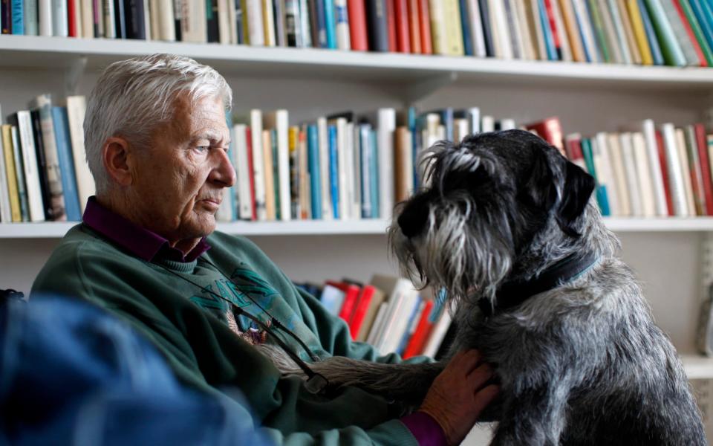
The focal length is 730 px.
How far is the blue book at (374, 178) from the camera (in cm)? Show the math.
Endpoints: (373, 129), (375, 218)
Real size ≈ 28.1 cm
Size in pixels = √((375 − 373)² + (218 − 129)²) = 89 px
Depth = focal length × real size ÷ size in pixels = 730 × 28.1 ÷ 89 = 230.5 cm
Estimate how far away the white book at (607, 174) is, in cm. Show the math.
Endpoints: (596, 134), (614, 216)
Real size ≈ 29.2 cm
Size in pixels = √((614 − 596)² + (216 − 134)²) = 84 px
Depth = focal length × real size ÷ size in pixels = 730 × 29.2 ÷ 84 = 253.8 cm
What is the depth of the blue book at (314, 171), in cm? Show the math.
Endpoints: (311, 123), (315, 219)
Real size ≈ 29.1 cm
Size in pixels = √((315 − 311)² + (219 − 123)²) = 96 px
Depth = focal length × real size ÷ size in pixels = 730 × 29.1 ÷ 96 = 221.3 cm
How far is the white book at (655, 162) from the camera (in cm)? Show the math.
Endpoints: (647, 119), (662, 216)
Real size ≈ 34.5 cm
Size in pixels = √((662 − 647)² + (216 − 119)²) = 98 px
Depth = focal length × real size ÷ size in pixels = 730 × 34.5 ÷ 98 = 257.0 cm
